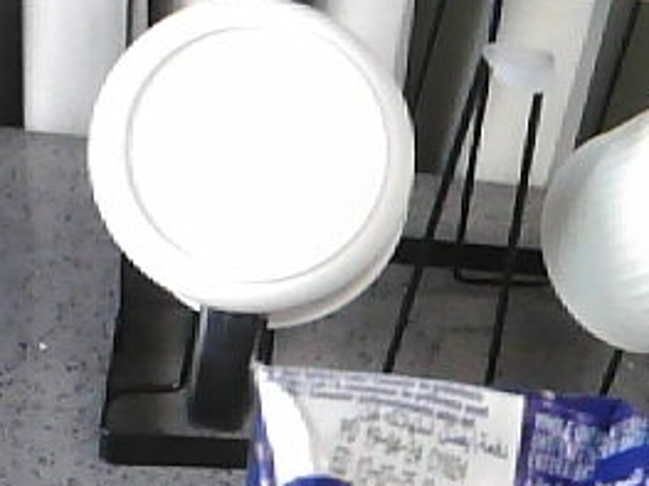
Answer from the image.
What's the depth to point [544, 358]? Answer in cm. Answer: 48.1 cm
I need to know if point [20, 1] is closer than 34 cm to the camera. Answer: no
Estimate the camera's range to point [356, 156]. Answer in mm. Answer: 321 mm
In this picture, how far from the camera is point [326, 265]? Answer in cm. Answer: 32.1 cm
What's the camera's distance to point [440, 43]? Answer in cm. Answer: 52.6 cm
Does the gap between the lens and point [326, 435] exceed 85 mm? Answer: yes
